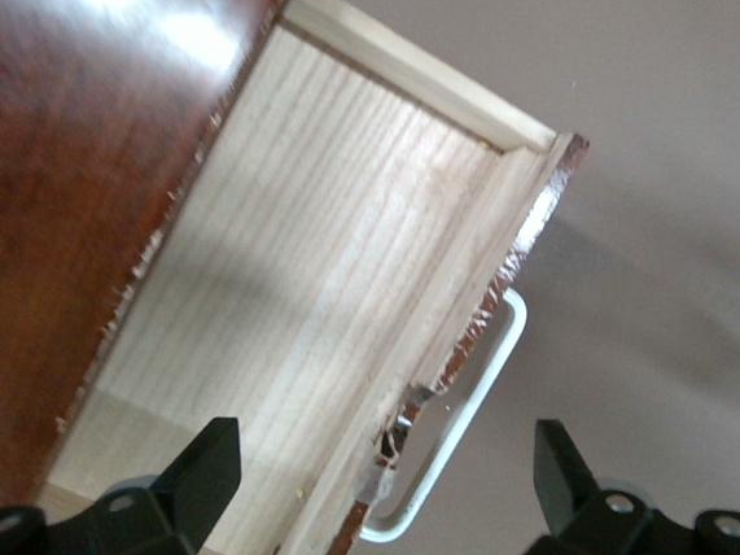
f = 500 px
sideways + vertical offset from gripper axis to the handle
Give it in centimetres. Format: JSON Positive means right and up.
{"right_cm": -1.3, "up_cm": -10.6}
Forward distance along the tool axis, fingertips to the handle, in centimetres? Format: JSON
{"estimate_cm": 11.4}
